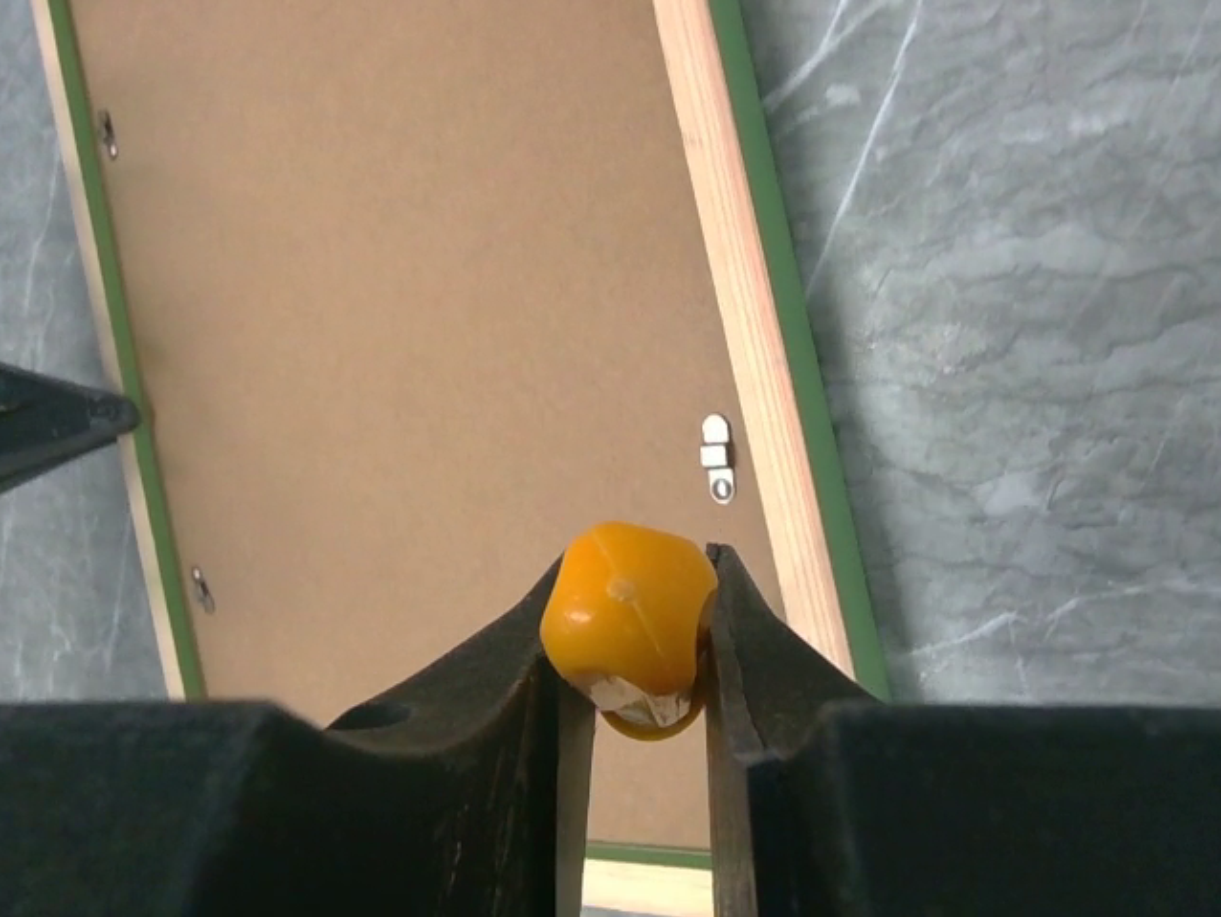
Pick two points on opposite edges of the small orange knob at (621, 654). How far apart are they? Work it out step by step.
Real size ≈ 2.7 cm
Endpoints: (612, 724), (639, 527)
Size in the image = √((639 - 612)² + (724 - 527)²) = 199 px
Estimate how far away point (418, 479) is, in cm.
28.6
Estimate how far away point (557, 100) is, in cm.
24.2
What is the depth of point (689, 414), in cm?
22.7
